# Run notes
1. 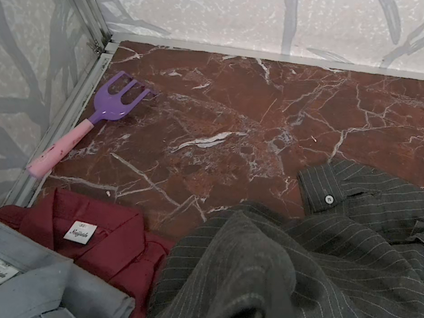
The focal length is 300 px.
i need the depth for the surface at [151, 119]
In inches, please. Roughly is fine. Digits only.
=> 21
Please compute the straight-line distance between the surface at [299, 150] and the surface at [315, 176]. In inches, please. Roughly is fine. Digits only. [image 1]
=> 2
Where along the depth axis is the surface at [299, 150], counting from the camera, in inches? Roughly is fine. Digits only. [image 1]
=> 19
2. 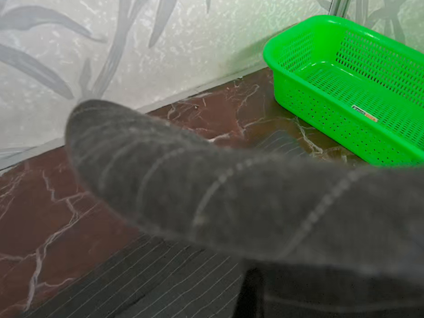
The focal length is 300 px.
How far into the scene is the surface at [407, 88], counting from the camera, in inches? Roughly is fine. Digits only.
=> 21
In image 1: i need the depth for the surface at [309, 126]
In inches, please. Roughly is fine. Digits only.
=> 20
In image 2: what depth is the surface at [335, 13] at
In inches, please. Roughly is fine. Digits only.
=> 27
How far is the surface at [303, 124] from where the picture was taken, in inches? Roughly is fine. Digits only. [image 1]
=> 20
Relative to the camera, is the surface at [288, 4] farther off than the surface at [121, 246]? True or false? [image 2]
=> True.
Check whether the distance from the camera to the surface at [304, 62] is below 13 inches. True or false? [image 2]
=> False.
